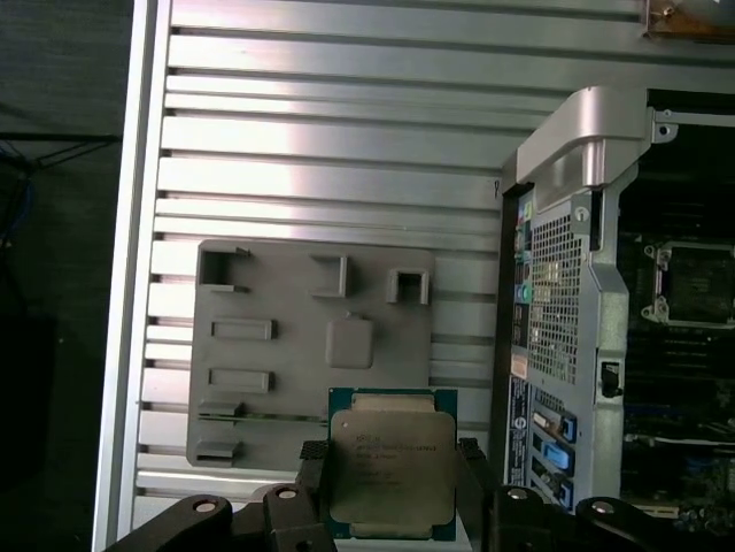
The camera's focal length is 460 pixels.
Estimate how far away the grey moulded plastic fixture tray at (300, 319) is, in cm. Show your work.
True span ≈ 21.7 cm
Edges: (193, 350), (429, 362)
Apparent span = √((429 - 193)² + (362 - 350)²) = 236 px
Distance = focal length · true span / apparent span = 460 · 21.7 / 236 = 42.3 cm
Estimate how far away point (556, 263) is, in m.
0.321
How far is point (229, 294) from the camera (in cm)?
42.0
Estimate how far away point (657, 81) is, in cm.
43.4
